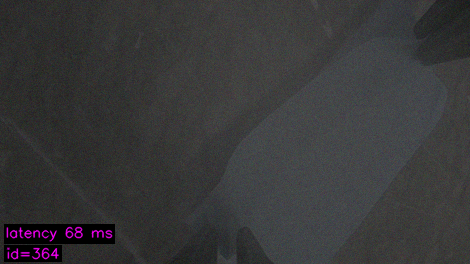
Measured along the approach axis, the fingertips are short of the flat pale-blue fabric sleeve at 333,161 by 4.2 cm.
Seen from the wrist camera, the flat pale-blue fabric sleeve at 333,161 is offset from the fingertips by 4.8 cm to the right.
